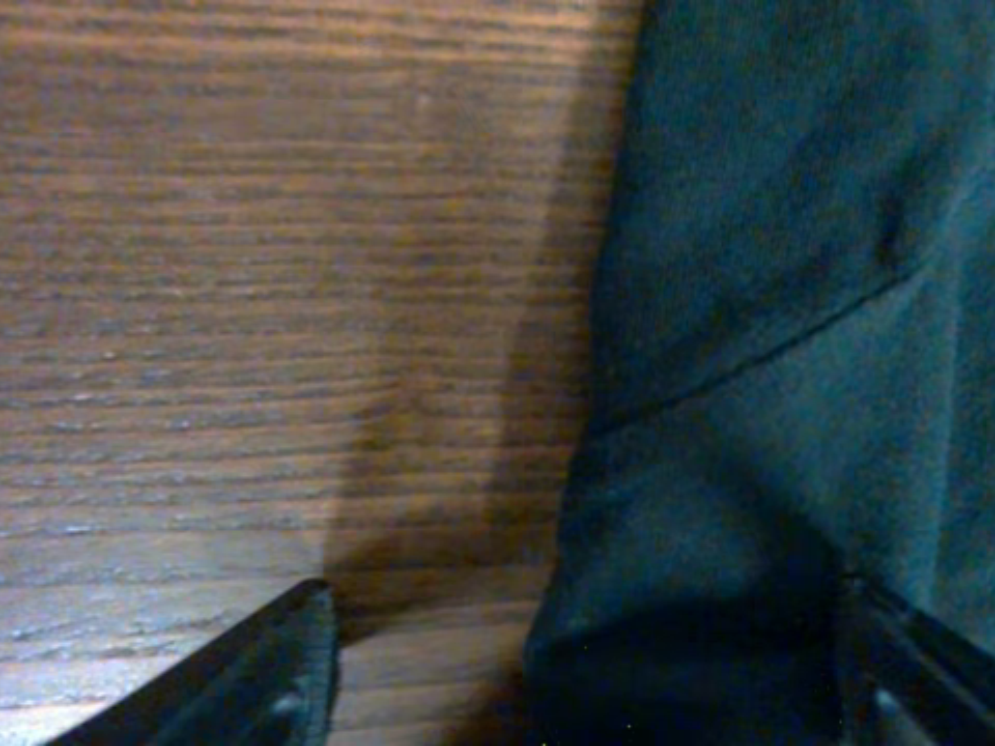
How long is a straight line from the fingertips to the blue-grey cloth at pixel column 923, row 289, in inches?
Approximately 2.7 inches
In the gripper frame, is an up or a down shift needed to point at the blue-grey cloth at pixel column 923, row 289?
Up
